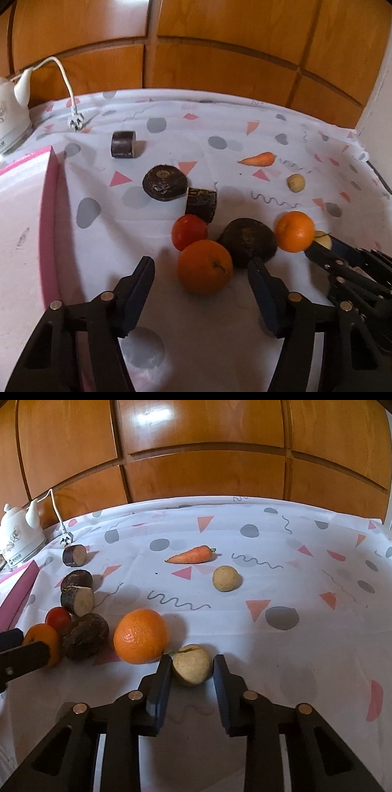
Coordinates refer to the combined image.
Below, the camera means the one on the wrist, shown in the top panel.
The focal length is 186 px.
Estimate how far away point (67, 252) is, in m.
0.12
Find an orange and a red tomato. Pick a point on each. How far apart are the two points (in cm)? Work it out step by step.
Orange: at (205, 266), depth ≈ 11.3 cm
Red tomato: at (189, 232), depth ≈ 14.1 cm
Offset across the image ≈ 2.1 cm
Depth offset = 14.1 − 11.3 = 2.8 cm
Total distance = √(offset across the image² + depth offset²) = √(2.1² + 2.8²) = 3.5 cm
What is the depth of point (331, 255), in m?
0.14
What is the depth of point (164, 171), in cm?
18.2
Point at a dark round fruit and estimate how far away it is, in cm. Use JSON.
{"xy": [248, 243], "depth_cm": 14.1}
